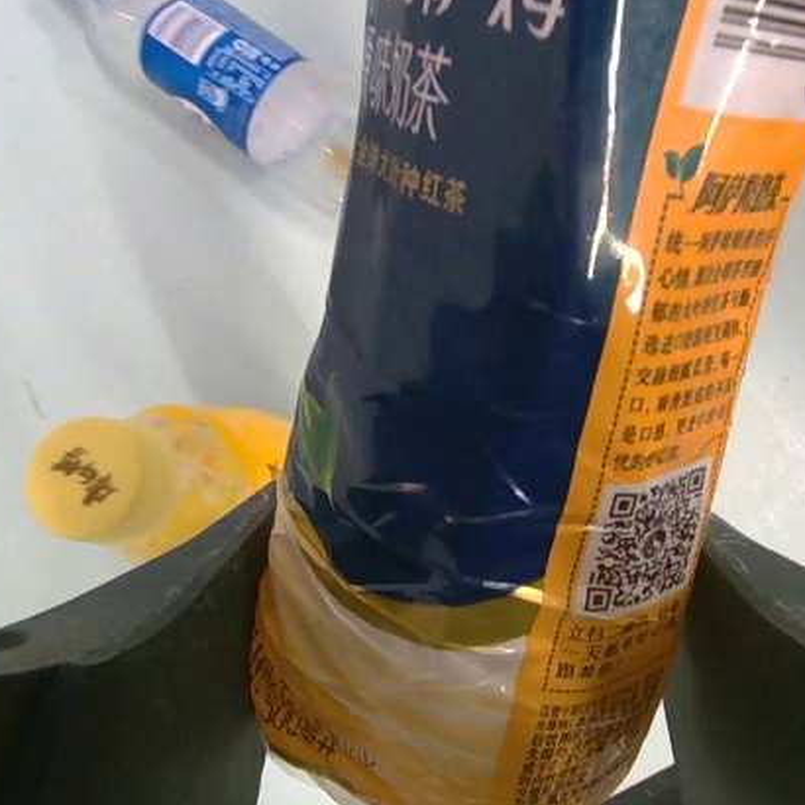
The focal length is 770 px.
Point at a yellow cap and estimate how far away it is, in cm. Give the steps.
Pixel: (103, 480)
Edge pixels: (98, 540), (108, 418)
Span in pixels = sqrt((108 - 98)^2 + (540 - 418)^2) = 122 px
Actual span: about 2.8 cm
Depth = focal length * actual span / span in pixels = 770 * 2.8 / 122 = 17.7 cm
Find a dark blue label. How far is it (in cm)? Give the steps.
Pixel: (207, 52)
Edge pixels: (186, 103), (246, 16)
Span in pixels = sqrt((246 - 186)^2 + (103 - 16)^2) = 106 px
Actual span: about 5.4 cm
Depth = focal length * actual span / span in pixels = 770 * 5.4 / 106 = 39.2 cm
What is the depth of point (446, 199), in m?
0.080
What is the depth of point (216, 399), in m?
0.407
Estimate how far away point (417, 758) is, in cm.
10.1
